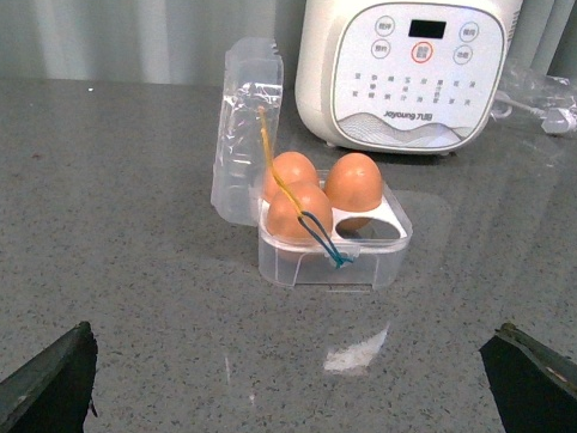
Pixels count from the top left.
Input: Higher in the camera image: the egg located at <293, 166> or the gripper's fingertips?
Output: The egg located at <293, 166>.
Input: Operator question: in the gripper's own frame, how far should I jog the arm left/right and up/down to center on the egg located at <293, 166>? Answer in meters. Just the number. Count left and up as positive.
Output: -0.024, -0.052
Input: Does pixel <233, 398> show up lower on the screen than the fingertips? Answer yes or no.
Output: Yes.
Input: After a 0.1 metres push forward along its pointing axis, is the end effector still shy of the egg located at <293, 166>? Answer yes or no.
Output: Yes.
